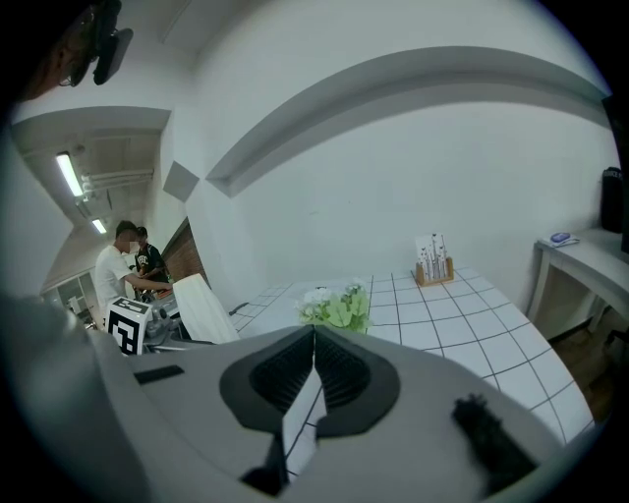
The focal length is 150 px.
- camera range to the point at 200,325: 17.1 cm
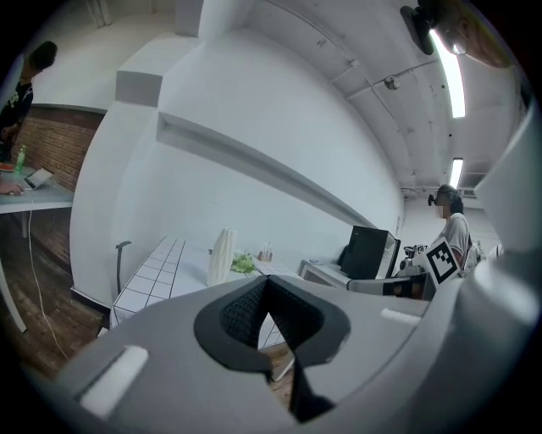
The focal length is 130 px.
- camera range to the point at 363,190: 151.7 cm
